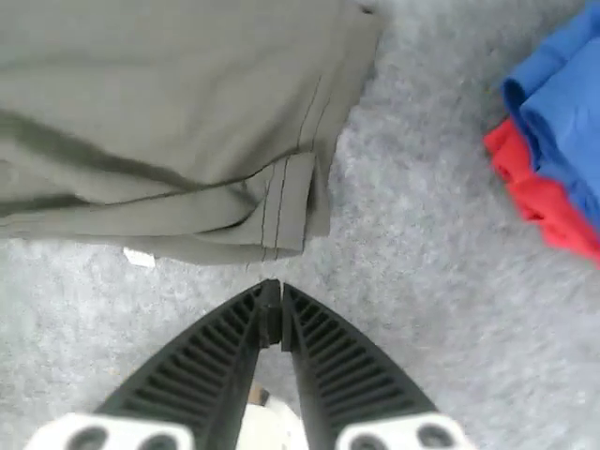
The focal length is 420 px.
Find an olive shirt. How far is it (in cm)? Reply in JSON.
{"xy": [160, 112], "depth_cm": 20.0}
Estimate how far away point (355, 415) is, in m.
0.081
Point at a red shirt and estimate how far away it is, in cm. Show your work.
Location: (544, 201)
Edge pixels: (490, 133), (584, 256)
Apparent size = √((584 - 490)² + (256 - 133)²) = 155 px
True size ≈ 7.7 cm
Depth = focal length × true size / apparent size = 420 × 7.7 / 155 = 20.9 cm
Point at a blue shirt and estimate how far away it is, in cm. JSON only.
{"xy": [562, 89], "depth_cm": 15.5}
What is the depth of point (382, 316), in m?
0.223
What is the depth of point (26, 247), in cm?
21.9
